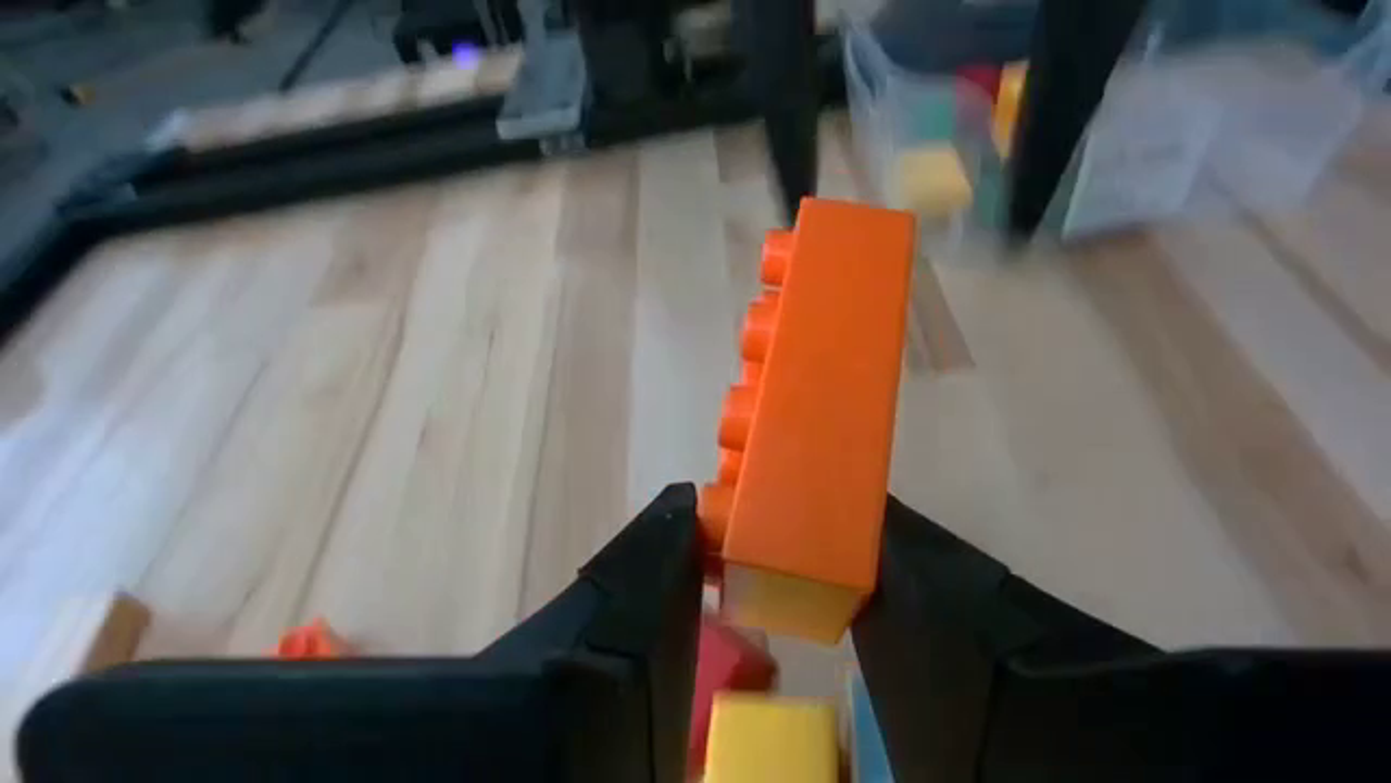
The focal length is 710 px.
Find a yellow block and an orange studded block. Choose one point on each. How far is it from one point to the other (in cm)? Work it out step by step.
Yellow block: pixel (770, 731), depth: about 16.3 cm
Orange studded block: pixel (794, 496), depth: about 9.1 cm
Gap in the image plane: about 6.5 cm
Depth gap = 16.3 - 9.1 = 7.2 cm
Distance = sqrt(gap in the image plane^2 + depth gap^2) = sqrt(6.5^2 + 7.2^2) = 9.7 cm
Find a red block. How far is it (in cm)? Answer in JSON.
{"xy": [735, 666], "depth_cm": 17.5}
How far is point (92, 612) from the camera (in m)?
0.234
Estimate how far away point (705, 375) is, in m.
0.281
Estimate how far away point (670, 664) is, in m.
0.069
